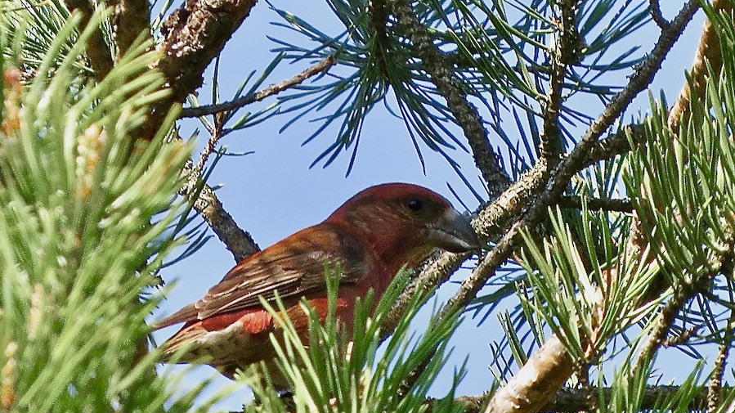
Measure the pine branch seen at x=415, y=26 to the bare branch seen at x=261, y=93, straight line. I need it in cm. 21.1
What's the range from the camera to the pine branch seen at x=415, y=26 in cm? 104.5
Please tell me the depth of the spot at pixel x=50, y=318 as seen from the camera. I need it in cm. 50.4
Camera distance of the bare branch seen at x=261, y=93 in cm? 85.1
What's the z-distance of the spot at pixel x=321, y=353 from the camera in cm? 62.0
